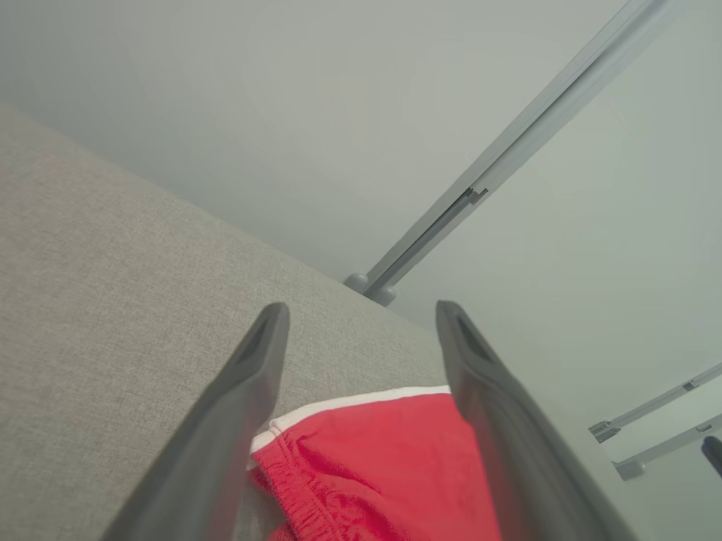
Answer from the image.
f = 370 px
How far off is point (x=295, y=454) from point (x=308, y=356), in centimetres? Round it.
It comes to 9 cm.
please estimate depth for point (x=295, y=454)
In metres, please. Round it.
Somewhere near 0.18 m.
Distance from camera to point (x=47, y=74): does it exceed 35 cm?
yes
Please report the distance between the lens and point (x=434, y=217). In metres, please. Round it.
Estimated at 0.65 m.
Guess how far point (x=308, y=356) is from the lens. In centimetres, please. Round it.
Point (x=308, y=356) sits about 27 cm away.
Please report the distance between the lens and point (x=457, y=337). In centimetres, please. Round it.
9 cm.
